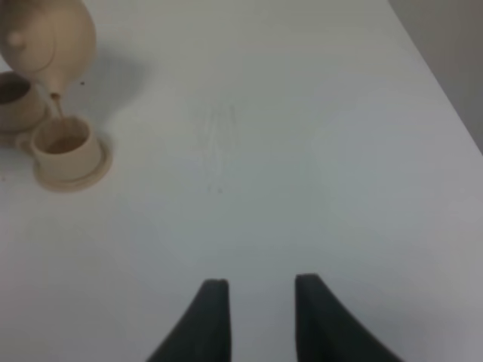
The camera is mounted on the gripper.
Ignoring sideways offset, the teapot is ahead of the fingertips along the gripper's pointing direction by 26.6cm.
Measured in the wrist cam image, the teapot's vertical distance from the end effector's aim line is 4.5cm up.
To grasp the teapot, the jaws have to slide left.
